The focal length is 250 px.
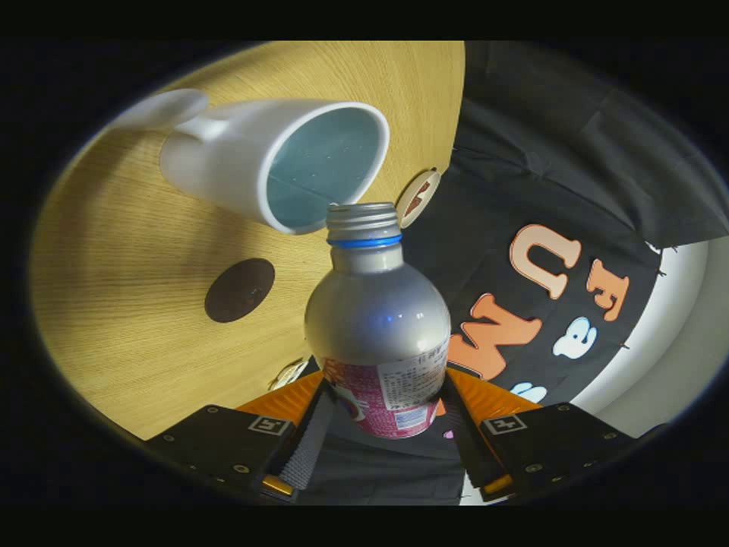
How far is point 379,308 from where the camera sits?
0.305 ft

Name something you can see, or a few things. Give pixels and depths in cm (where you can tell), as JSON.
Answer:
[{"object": "tabletop", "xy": [124, 305]}, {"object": "white cup", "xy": [276, 162]}, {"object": "dark round coaster", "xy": [239, 289], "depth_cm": 28.2}, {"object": "bottle", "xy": [377, 318], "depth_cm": 9.2}]

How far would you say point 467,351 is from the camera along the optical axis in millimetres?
798

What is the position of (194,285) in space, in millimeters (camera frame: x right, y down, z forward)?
(-170, 12, 199)

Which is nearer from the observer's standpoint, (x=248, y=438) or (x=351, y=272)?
(x=248, y=438)

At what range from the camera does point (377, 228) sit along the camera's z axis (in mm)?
93

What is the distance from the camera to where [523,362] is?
72.8cm

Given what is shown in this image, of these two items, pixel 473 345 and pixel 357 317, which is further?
pixel 473 345

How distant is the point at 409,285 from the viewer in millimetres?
100

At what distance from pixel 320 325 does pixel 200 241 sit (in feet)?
0.526

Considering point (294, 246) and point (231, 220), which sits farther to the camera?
point (294, 246)

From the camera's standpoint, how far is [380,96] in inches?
9.63

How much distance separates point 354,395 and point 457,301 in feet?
2.583

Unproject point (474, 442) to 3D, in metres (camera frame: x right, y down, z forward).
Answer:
(0.040, 0.074, 0.063)

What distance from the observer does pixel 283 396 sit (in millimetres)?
106

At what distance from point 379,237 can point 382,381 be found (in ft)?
0.232

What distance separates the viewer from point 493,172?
2.595 feet

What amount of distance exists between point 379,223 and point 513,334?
88.3 cm
